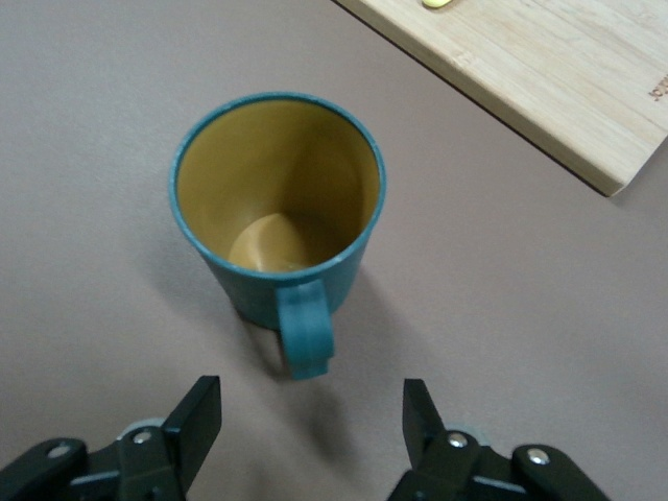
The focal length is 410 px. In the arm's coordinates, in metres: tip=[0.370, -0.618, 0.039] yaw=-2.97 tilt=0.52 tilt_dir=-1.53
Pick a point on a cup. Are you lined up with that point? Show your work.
Cup: at (277, 198)
Going straight down, the gripper lands at: (311, 414)
Error right in the image ≈ -0.022 m
Error up in the image ≈ 0.119 m
Image right, in the arm's axes = (cos(yaw), sin(yaw)) = (cos(-2.97), sin(-2.97)) = (-0.985, -0.171)
Image up, in the arm's axes = (-sin(yaw), cos(yaw)) = (0.171, -0.985)
Move = error right · image right + error up · image up = -0.022 · (-0.985, -0.171) + 0.119 · (0.171, -0.985) = (0.042, -0.113) m
New position = tip + move = (0.370, -0.618) + (0.042, -0.113) = (0.412, -0.731) m
Distance to move = √(0.042² + (-0.113)²) = 0.121 m
Lined up (within 0.02 m)? 0.121 ≥ 0.02, so no
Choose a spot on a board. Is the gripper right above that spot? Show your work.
Board: at (544, 73)
Going straight down, the gripper lands at: (311, 414)
Error right in the image ≈ 0.172 m
Error up in the image ≈ 0.235 m
Image right, in the arm's axes = (cos(yaw), sin(yaw)) = (cos(-2.97), sin(-2.97)) = (-0.985, -0.171)
Image up, in the arm's axes = (-sin(yaw), cos(yaw)) = (0.171, -0.985)
Move = error right · image right + error up · image up = 0.172 · (-0.985, -0.171) + 0.235 · (0.171, -0.985) = (-0.129, -0.261) m
New position = tip + move = (0.370, -0.618) + (-0.129, -0.261) = (0.241, -0.879) m
Distance to move = √((-0.129)² + (-0.261)²) = 0.291 m
Lined up (within 0.02 m)? 0.291 ≥ 0.02, so no
